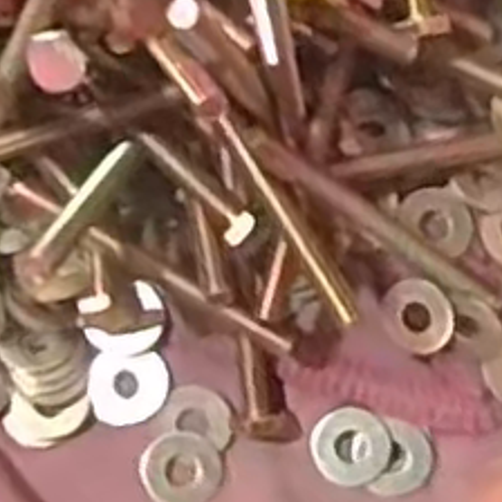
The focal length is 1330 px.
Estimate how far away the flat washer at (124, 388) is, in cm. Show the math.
Edges: (87, 387), (171, 387)
Physical size ≈ 2.7 cm
Size in pixels = 171 − 87 = 84 px
Depth = focal length × physical size ÷ size in pixels = 1330 × 2.7 ÷ 84 = 42.8 cm
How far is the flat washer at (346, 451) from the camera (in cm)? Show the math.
Edges: (309, 446), (393, 446)
Physical size ≈ 2.7 cm
Size in pixels = 393 − 309 = 84 px
Depth = focal length × physical size ÷ size in pixels = 1330 × 2.7 ÷ 84 = 42.8 cm
